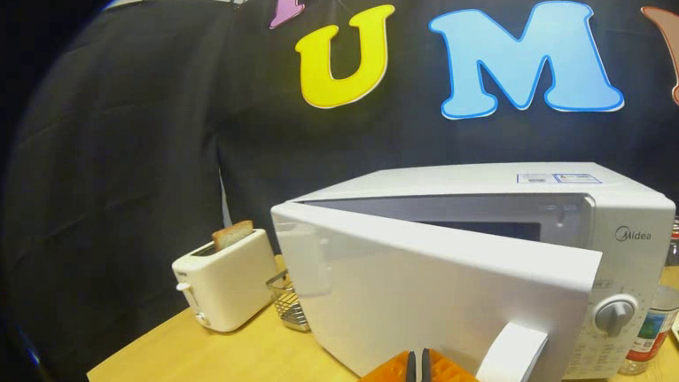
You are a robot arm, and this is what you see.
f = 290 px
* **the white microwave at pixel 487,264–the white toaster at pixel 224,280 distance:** 19.3 in
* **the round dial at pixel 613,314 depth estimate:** 4.9 in
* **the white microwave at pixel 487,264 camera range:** 4.1 in
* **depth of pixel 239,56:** 35.9 in
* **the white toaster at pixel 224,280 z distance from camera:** 19.0 in
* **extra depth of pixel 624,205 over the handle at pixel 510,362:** 1.6 in
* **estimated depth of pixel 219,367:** 14.3 in
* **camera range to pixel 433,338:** 5.4 in
